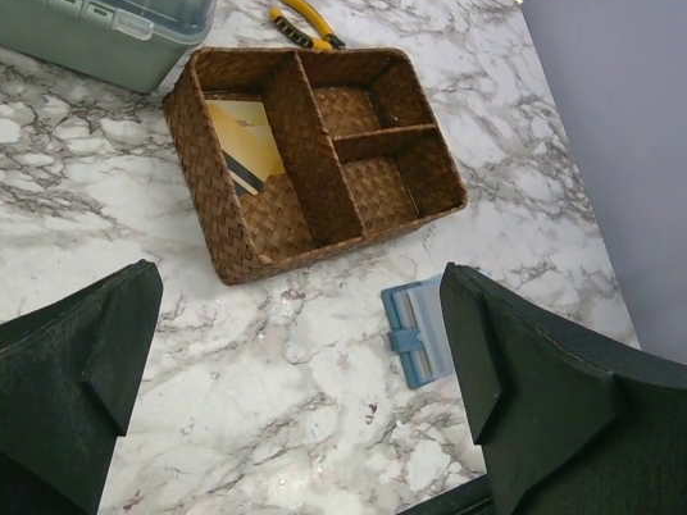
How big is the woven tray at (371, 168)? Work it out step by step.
Physical size: about 19.7 cm
Edges: (282, 49), (346, 249)
Apparent size = sqrt((346 - 282)^2 + (249 - 49)^2) = 210 px
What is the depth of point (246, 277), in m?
0.42
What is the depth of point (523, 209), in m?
0.71
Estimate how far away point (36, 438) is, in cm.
8.9
